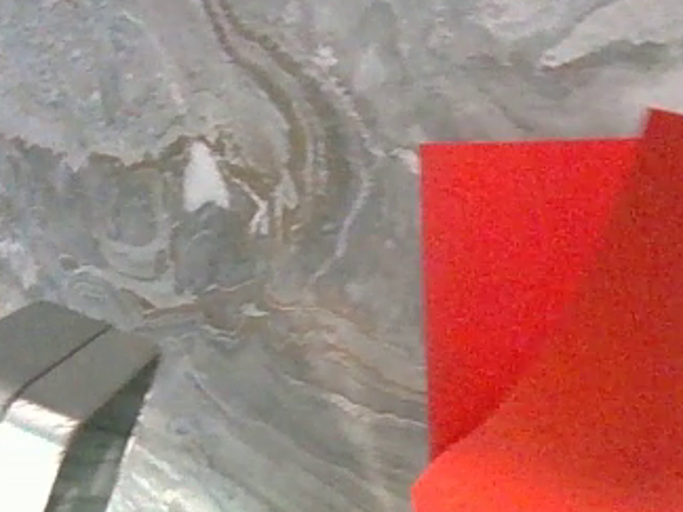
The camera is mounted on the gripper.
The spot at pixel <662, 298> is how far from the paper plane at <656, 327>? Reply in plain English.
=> The Euclidean distance from the paper plane at <656, 327> to the spot at pixel <662, 298> measures 0.4 cm.
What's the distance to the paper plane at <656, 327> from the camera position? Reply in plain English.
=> The paper plane at <656, 327> sits 11.0 cm from the camera.
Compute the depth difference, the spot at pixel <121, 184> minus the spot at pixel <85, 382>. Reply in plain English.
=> The camera's distance to the spot at pixel <121, 184> is greater than its distance to the spot at pixel <85, 382> by 12.7 cm.
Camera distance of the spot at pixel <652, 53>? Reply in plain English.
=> The camera is separated from the spot at pixel <652, 53> by 11.5 cm.
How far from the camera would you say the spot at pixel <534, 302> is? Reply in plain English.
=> The camera is separated from the spot at pixel <534, 302> by 12.8 cm.
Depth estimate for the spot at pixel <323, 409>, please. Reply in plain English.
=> By my estimate, the spot at pixel <323, 409> is 18.4 cm from the camera.
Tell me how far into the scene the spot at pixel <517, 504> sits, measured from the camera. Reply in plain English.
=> Measured from the camera, the spot at pixel <517, 504> is 13.1 cm away.
